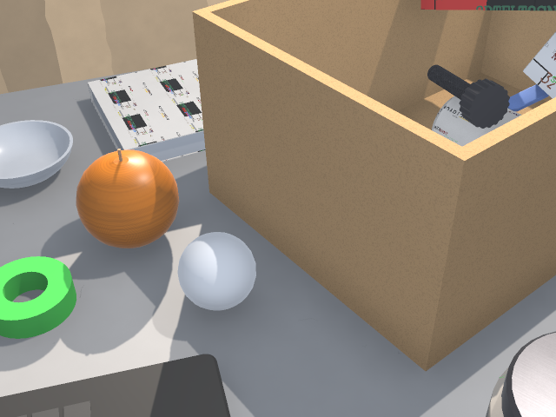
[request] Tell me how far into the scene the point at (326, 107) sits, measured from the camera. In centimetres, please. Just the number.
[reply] 43.1
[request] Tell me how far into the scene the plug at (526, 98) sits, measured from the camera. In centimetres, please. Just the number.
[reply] 61.7
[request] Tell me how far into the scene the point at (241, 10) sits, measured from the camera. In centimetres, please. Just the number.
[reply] 53.3
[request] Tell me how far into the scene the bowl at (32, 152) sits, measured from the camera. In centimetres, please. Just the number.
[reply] 67.0
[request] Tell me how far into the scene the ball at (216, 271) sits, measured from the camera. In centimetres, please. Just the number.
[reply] 47.0
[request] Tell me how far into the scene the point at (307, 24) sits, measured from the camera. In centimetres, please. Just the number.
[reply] 58.4
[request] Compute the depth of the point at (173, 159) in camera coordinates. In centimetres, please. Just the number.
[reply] 66.4
